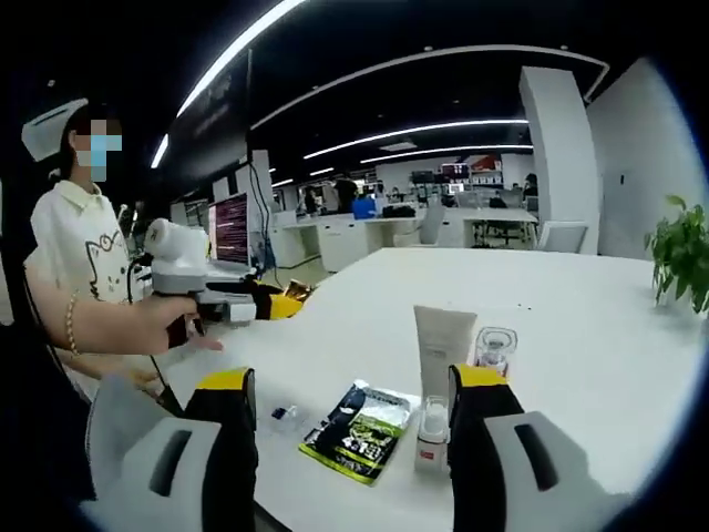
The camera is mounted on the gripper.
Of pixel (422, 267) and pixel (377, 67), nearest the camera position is pixel (422, 267).
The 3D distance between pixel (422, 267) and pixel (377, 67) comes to 2.7 meters.
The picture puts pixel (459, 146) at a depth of 4.9 meters.
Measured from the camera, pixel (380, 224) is 3.1 meters away.
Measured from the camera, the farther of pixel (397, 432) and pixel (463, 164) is pixel (463, 164).
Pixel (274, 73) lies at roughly 2.1 meters from the camera.
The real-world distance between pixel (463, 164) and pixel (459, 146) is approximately 0.9 meters.
